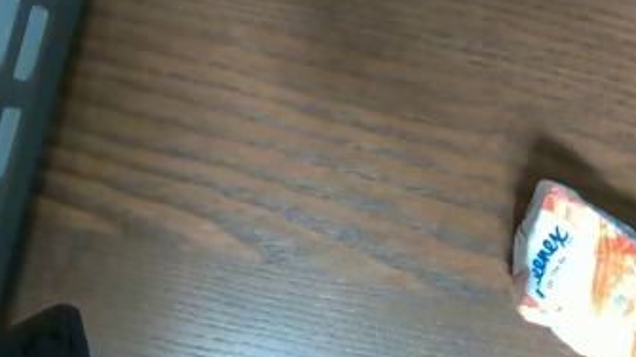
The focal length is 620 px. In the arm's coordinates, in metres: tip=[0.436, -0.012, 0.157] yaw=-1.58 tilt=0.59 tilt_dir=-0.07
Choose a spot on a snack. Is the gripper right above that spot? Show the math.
Snack: pixel (600, 283)
Where the gripper would land: (363, 254)
Gap right in the image: about 0.084 m
Gap up in the image: about -0.007 m
Image right, in the arm's axes = (cos(yaw), sin(yaw)) = (cos(-1.58), sin(-1.58)) = (-0.009, -1.000)
Image up, in the arm's axes = (-sin(yaw), cos(yaw)) = (1.000, -0.009)
Move = gap right * image right + gap up * image up = 0.084 * (-0.009, -1.000) + (-0.007) * (1.000, -0.009) = (-0.008, -0.084) m
New position = tip + move = (0.436, -0.012) + (-0.008, -0.084) = (0.428, -0.096) m
Length of the move = sqrt((-0.008)^2 + (-0.084)^2) = 0.084 m
Lined up (within 0.02 m)? 0.084 >= 0.02, so no
